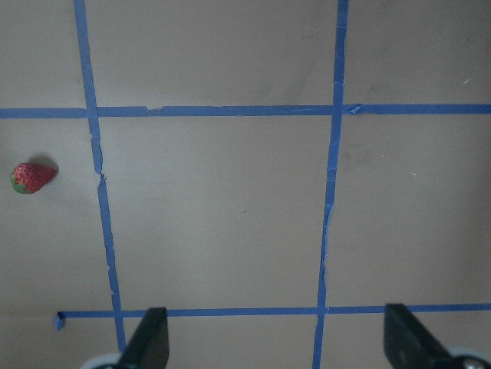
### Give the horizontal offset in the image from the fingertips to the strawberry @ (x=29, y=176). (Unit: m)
left 0.224 m

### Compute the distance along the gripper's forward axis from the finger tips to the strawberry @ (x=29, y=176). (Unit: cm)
~18.7 cm

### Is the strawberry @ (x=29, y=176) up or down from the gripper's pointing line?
up

